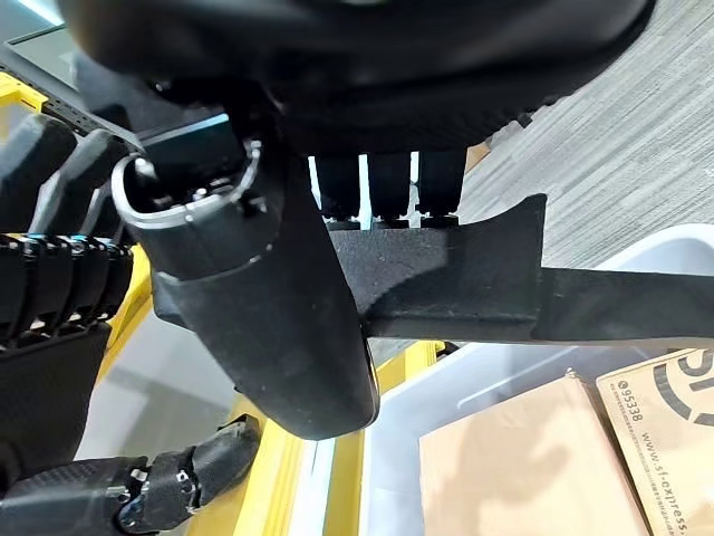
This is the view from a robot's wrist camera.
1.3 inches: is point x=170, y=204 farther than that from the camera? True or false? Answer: True.
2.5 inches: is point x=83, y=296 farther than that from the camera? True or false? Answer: True.
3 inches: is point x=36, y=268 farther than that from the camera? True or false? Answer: True.
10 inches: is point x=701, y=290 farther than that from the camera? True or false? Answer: False.
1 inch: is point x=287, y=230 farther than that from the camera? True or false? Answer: True.
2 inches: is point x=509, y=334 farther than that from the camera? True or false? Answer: True.
